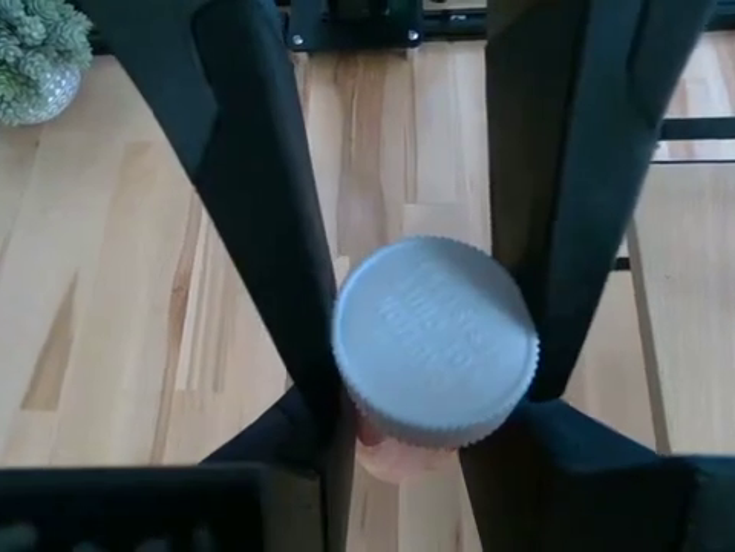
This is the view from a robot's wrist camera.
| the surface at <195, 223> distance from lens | 43 cm |
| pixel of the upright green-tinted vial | not in view |
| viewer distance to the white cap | 6 cm |
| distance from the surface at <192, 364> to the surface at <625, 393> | 33 cm |
